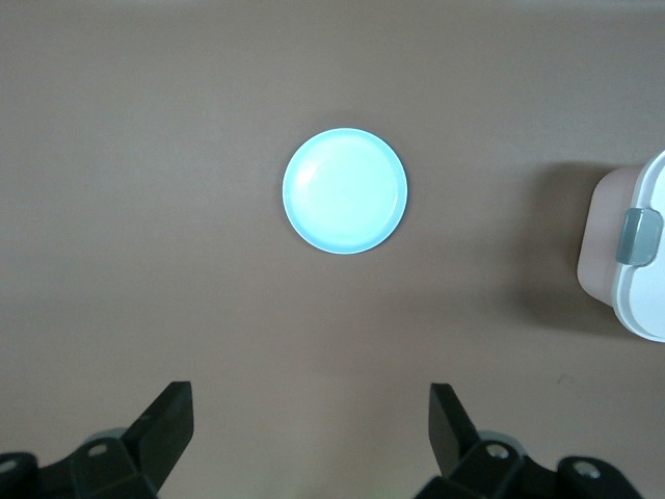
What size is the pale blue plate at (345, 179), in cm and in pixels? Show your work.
True size ~ 18.7 cm
Edge pixels: (344, 128), (344, 254)
Apparent size = 254 - 128 = 126 px
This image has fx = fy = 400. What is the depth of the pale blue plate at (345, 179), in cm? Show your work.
Depth = focal length * true size / apparent size = 400 * 18.7 / 126 = 59.4 cm
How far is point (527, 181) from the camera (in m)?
0.604
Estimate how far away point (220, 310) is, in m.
0.653
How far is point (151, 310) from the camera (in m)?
0.658
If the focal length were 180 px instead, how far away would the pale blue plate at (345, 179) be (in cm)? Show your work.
Depth = focal length * true size / apparent size = 180 * 18.7 / 126 = 26.7 cm
